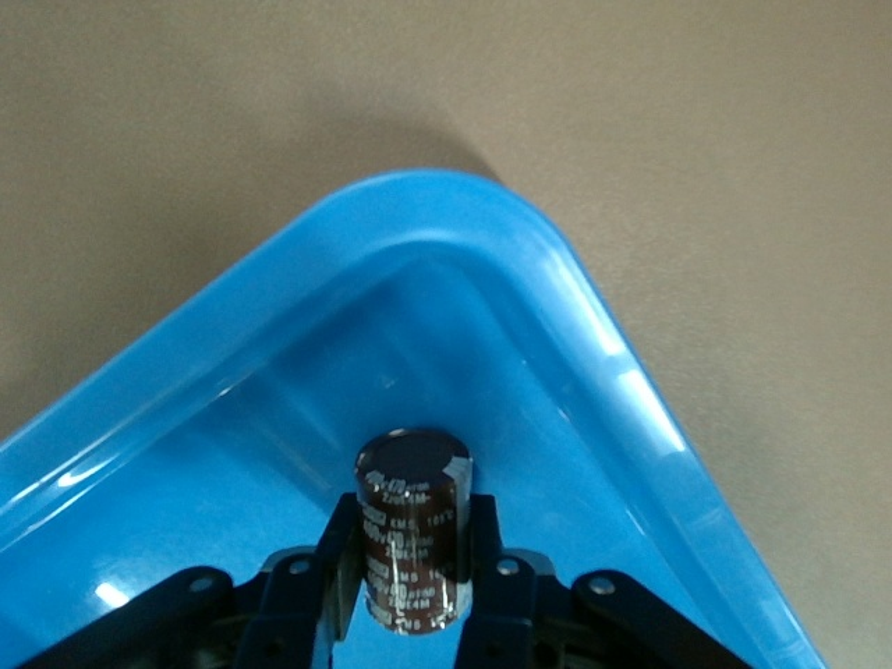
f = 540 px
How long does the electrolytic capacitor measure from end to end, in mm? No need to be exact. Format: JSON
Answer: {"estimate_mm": 53}
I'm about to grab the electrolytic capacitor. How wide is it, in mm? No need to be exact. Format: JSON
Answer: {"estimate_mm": 27}
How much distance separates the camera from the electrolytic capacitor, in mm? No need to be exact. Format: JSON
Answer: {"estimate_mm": 128}
